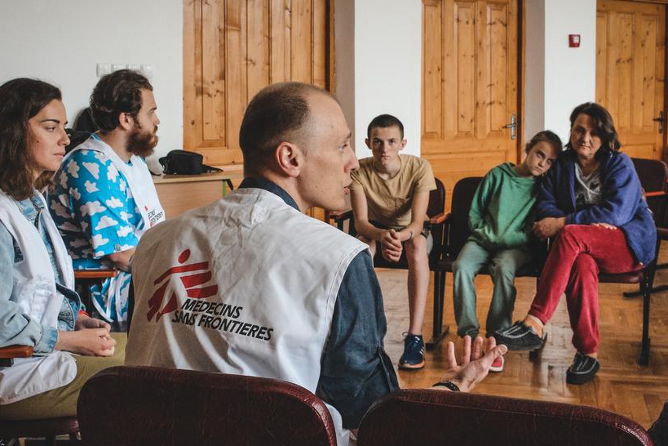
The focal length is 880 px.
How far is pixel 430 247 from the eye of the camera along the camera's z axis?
4369 mm

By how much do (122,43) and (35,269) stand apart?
3816mm

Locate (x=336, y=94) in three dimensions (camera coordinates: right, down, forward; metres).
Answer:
(0.02, -0.99, 6.73)

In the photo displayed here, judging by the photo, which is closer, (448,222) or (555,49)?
(448,222)

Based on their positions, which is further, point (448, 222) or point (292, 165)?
point (448, 222)

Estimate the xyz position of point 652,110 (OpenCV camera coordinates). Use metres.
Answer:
(3.25, -1.14, 9.04)

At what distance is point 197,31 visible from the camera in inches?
244

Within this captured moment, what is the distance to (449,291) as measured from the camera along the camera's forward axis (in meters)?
5.58

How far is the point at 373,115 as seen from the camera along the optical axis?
6.82 m

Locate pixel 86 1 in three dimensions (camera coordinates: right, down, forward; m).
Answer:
(-1.58, -1.41, 5.54)

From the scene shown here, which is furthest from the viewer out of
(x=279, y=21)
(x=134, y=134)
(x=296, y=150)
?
(x=279, y=21)

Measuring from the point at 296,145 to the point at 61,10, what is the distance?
4.35 meters

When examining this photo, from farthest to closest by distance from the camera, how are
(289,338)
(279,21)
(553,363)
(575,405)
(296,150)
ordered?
1. (279,21)
2. (553,363)
3. (296,150)
4. (289,338)
5. (575,405)

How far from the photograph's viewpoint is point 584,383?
3730mm

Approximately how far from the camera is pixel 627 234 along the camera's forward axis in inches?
154

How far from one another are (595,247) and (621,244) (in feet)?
0.41

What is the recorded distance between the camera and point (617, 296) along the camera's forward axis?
17.6ft

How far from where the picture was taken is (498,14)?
7804 millimetres

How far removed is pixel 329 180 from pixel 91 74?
430cm

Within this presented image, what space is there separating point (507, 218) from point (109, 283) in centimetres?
205

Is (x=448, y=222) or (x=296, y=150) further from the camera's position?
(x=448, y=222)

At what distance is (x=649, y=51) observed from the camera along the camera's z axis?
29.3 ft

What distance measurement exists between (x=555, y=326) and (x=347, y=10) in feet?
10.3
